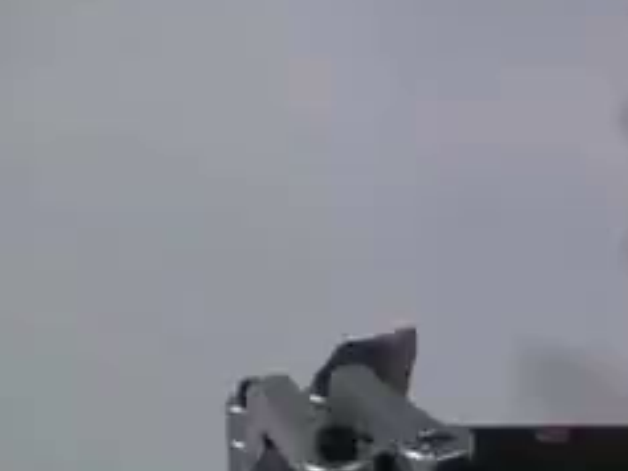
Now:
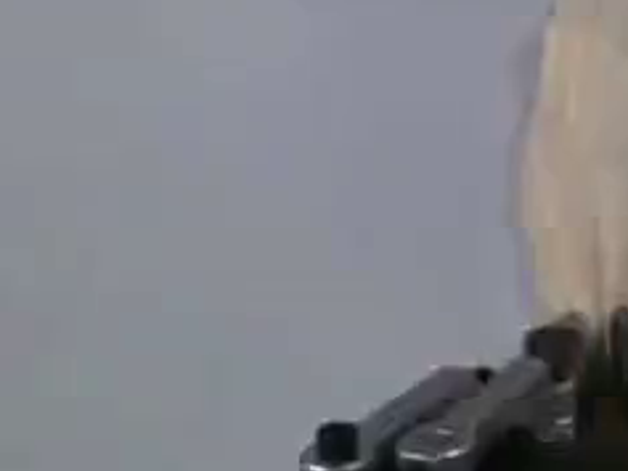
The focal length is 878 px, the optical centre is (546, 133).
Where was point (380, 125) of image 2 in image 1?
[493, 186]
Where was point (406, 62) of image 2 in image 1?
[511, 123]
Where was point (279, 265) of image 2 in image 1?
[416, 325]
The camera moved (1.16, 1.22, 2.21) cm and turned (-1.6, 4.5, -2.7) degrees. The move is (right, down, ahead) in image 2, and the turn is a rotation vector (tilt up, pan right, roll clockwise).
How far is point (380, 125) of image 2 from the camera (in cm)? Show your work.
Match in image 1: (493, 186)
Lens distortion: small
Corrected for the turn = (493, 186) rotated by (1.6, -4.5, 2.7) degrees = (422, 158)
Disparity in x = 422 − 380 = 42 px
Pixels from centre = 422 − 546 = -124 px
Depth = (focal length × move right − pixels from centre × move ahead) ÷ disparity = (878 × 1.16 − (-124) × 2.21) ÷ 42 = (1018.48 − (-274.04)) ÷ 42 = 1292.52 ÷ 42 = 30.8 cm
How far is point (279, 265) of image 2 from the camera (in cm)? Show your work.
Match in image 1: (416, 325)
Lens distortion: small
Corrected for the turn = (416, 325) rotated by (1.6, -4.5, 2.7) degrees = (337, 294)
Disparity in x = 337 − 279 = 58 px
Pixels from centre = 337 − 546 = -209 px
Depth = (focal length × move right − pixels from centre × move ahead) ÷ disparity = (878 × 1.16 − (-209) × 2.21) ÷ 58 = (1018.48 − (-461.89)) ÷ 58 = 1480.37 ÷ 58 = 25.5 cm
